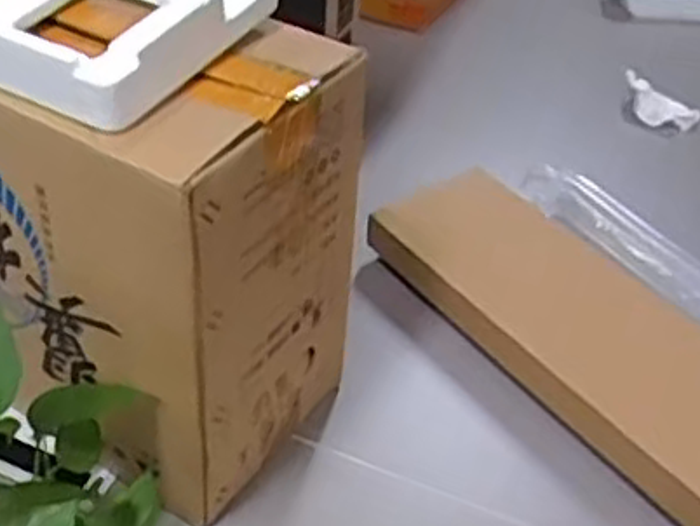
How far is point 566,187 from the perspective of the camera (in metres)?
1.152

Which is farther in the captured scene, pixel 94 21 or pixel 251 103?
pixel 94 21

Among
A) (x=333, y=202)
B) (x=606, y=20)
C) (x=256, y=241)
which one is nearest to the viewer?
(x=256, y=241)

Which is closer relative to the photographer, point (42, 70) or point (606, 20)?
point (42, 70)

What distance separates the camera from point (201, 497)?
0.779m

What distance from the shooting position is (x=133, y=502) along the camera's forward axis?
0.717 m

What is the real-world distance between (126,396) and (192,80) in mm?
244

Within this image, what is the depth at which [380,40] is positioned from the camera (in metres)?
1.487

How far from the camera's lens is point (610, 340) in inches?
36.61

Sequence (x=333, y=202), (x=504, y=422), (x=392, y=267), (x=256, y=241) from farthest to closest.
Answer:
(x=392, y=267) → (x=504, y=422) → (x=333, y=202) → (x=256, y=241)

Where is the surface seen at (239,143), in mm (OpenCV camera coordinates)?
(-67, -72, 611)

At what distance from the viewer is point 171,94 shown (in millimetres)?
650

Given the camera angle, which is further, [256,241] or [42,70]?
[256,241]

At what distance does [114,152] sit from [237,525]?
0.348m

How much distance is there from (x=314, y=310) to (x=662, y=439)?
0.310 m

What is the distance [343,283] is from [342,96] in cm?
19.6

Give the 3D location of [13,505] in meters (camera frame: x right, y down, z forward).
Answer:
(-0.224, 0.162, 0.663)

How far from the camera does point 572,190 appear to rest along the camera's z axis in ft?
3.803

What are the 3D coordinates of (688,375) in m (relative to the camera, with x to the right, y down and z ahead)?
(0.291, 0.097, 0.906)

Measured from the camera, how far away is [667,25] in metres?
1.516

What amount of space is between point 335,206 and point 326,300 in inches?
3.77

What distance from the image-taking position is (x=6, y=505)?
661 mm

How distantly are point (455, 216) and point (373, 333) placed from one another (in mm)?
171
